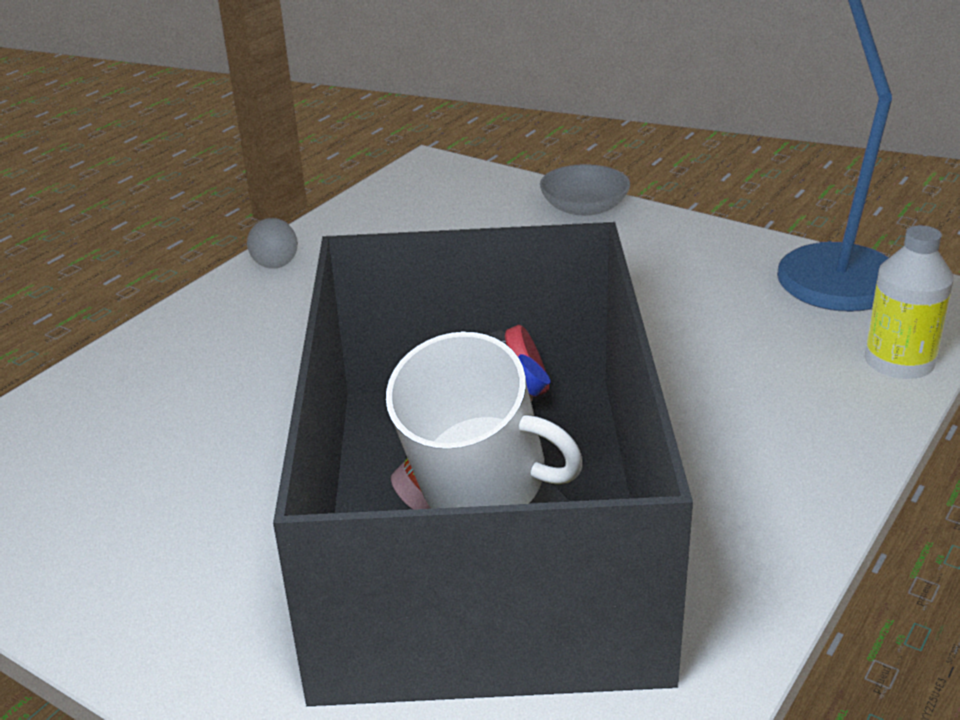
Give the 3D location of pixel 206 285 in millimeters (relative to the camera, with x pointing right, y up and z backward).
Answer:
(-307, 84, -1322)

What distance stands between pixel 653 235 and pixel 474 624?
2.329 ft

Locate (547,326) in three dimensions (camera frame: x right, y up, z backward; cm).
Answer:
(6.3, 3.1, -109.6)

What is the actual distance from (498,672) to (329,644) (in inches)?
4.63

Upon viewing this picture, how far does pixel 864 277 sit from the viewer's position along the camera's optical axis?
4.087ft

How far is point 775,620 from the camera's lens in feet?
2.86

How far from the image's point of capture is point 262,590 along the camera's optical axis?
0.92 metres

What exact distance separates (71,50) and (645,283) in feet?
13.83

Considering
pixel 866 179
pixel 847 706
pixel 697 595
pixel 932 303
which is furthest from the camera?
pixel 847 706

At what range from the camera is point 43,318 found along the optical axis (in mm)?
3122

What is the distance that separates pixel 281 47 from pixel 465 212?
6.782 ft

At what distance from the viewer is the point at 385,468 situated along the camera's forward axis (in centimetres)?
103.4

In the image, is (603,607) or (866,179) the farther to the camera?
(866,179)

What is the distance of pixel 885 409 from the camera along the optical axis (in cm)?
108.2

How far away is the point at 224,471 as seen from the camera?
1.04 meters

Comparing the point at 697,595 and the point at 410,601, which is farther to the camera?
the point at 697,595

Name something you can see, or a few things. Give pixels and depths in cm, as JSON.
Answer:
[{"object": "mug", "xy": [466, 407], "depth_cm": 83.2}, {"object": "bowl", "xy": [584, 189], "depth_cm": 147.4}]

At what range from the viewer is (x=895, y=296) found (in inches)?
42.60
